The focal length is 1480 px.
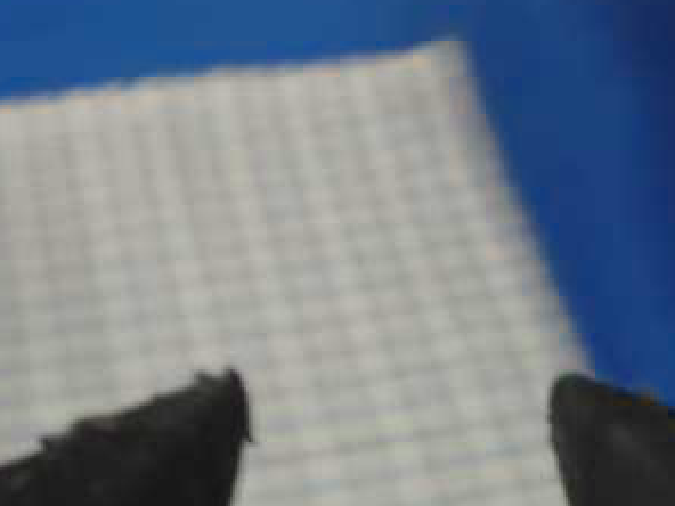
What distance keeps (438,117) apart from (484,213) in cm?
5.0

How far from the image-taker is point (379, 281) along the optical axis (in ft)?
1.651

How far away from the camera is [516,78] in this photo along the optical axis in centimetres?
57.3

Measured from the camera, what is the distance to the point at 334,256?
20.07 inches

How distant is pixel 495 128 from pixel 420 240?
6.4 centimetres

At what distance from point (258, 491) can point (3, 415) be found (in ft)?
0.273

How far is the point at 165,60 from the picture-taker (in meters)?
0.570

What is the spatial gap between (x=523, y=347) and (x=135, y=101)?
0.175 metres

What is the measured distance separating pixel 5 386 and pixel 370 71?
0.191 meters

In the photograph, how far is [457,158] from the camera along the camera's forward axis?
0.543 m

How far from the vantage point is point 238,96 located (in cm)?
55.8

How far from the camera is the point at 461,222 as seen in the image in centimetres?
52.3

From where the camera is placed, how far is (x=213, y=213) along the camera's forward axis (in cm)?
51.9

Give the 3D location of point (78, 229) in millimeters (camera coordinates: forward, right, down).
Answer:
(512, -89, -8)

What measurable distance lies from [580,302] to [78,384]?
170 mm

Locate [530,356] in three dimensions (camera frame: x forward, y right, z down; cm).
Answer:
(48.7, 6.3, 3.4)

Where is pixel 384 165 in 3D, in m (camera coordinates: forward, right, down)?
(0.538, 0.017, -0.032)

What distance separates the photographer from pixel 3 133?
1.774 ft
